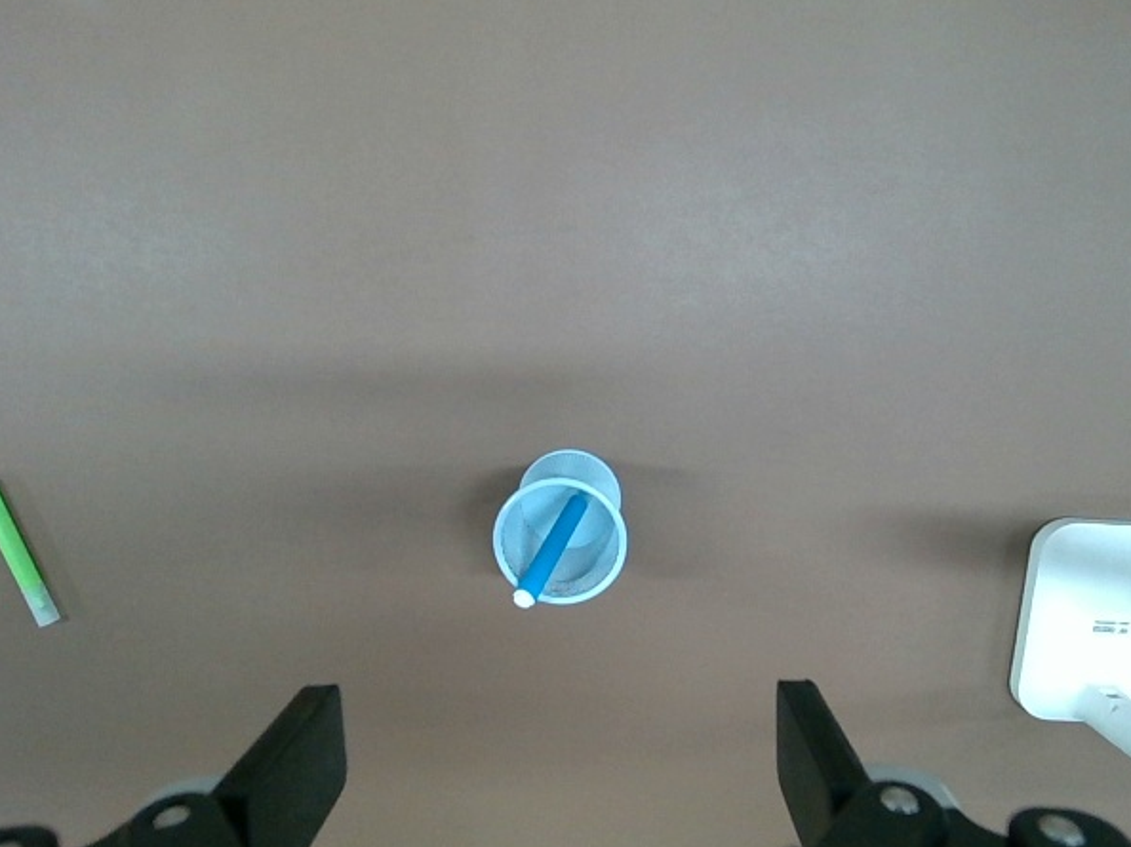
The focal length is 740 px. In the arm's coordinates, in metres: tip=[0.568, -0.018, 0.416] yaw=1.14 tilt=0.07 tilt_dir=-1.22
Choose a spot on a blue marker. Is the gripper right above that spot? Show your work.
Blue marker: at (553, 549)
Spot straight below the gripper: (616, 418)
Error right in the picture ≈ -0.042 m
Error up in the picture ≈ -0.079 m
Picture right, in the arm's axes = (cos(yaw), sin(yaw)) = (cos(1.14), sin(1.14)) = (0.418, 0.909)
Picture up, in the arm's axes = (-sin(yaw), cos(yaw)) = (-0.909, 0.418)
Move = error right · picture right + error up · picture up = -0.042 · (0.418, 0.909) + (-0.079) · (-0.909, 0.418) = (0.054, -0.071) m
Goal = tip + move = (0.568, -0.018) + (0.054, -0.071) = (0.622, -0.089) m
Distance to move = √(0.054² + (-0.071)²) = 0.089 m
Lined up (within 0.02 m)? 0.089 ≥ 0.02, so no
